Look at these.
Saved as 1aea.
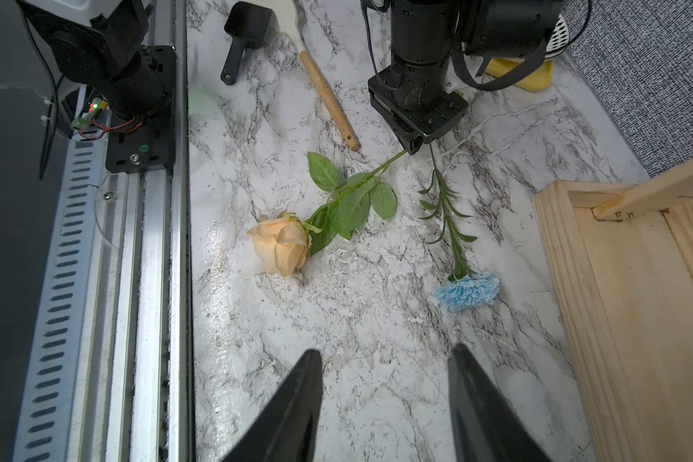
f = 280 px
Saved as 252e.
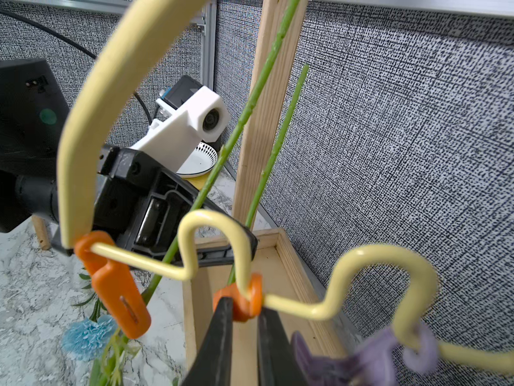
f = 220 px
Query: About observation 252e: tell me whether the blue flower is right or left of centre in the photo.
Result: left
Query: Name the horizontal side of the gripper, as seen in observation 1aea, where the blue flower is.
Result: right
